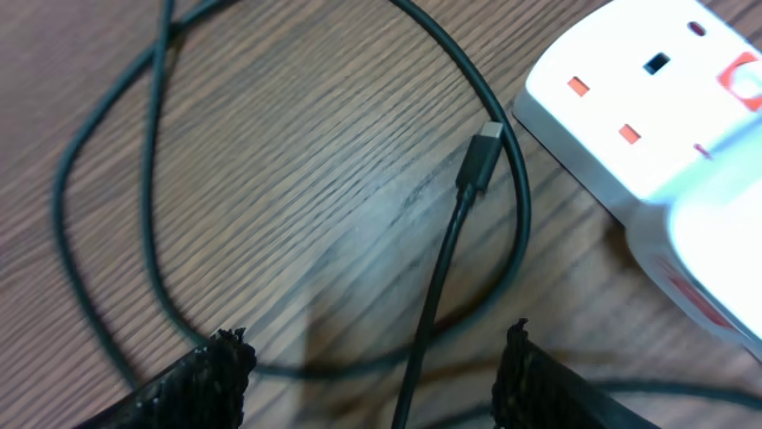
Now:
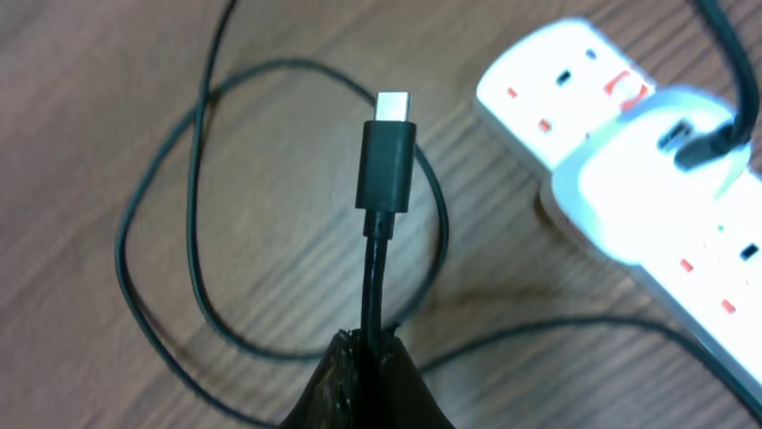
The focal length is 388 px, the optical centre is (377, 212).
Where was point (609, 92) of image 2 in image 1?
[725, 82]
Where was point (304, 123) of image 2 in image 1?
[280, 131]
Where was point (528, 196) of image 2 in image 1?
[592, 232]
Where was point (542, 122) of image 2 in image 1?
[626, 129]
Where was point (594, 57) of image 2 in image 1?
[702, 34]
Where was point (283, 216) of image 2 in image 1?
[253, 258]
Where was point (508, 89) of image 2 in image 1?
[574, 81]
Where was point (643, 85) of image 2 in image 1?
out of view
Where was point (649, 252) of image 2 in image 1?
out of view
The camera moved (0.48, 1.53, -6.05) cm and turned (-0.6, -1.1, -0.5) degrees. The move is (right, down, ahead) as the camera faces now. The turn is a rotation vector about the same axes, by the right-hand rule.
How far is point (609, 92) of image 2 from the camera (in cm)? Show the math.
Match in image 1: (725, 82)
Lens distortion: small
Without the rotation = (725, 82) rotated by (0.6, 1.1, 0.5) degrees = (741, 78)
Parallax in x = 741 - 609 = 132 px
Pixels from centre = 741 - 377 = 364 px
Depth = (focal length * move right - pixels from centre * move ahead) / parallax = (388 * 0.48 - 364 * (-6.05)) / 132 = (186.24 - (-2202.2)) / 132 = 2388.44 / 132 = 18.1 cm
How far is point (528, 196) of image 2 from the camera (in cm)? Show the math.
Match in image 1: (592, 232)
Lens distortion: small
Without the rotation = (592, 232) rotated by (0.6, 1.1, 0.5) degrees = (602, 230)
Parallax in x = 602 - 528 = 74 px
Pixels from centre = 602 - 377 = 225 px
Depth = (focal length * move right - pixels from centre * move ahead) / parallax = (388 * 0.48 - 225 * (-6.05)) / 74 = (186.24 - (-1361.25)) / 74 = 1547.49 / 74 = 20.9 cm
